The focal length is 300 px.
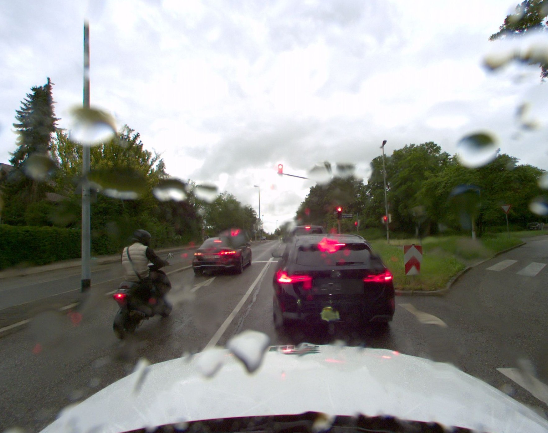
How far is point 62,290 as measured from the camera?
31.2 feet

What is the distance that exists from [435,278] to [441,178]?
42.3 ft

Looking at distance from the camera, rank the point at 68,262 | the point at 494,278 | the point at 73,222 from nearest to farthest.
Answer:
the point at 494,278 < the point at 68,262 < the point at 73,222

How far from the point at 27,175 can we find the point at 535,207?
240 feet

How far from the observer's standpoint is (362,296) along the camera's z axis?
4100mm

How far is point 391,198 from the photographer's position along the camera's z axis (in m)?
43.9

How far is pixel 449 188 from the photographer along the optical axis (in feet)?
56.5

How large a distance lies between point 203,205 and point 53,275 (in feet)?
198

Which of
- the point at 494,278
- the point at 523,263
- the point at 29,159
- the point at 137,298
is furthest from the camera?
the point at 29,159

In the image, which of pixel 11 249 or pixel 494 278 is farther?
pixel 11 249

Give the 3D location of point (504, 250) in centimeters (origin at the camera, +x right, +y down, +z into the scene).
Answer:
(1214, 178, 1515)

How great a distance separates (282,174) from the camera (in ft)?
64.0

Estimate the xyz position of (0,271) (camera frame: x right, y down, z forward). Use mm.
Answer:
(-13562, 2752, 15886)

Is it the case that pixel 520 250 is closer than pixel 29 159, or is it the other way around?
pixel 520 250

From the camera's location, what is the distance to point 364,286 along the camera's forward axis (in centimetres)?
410

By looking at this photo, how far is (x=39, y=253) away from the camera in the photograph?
18151 mm

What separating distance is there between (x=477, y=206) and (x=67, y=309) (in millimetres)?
19272

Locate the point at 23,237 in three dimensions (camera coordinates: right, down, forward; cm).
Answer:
(-1338, 114, 1710)

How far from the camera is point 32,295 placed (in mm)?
8840

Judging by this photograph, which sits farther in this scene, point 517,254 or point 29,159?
point 29,159

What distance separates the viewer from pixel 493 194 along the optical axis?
1953 cm

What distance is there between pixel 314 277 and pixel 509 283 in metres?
6.62

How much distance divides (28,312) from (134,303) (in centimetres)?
293
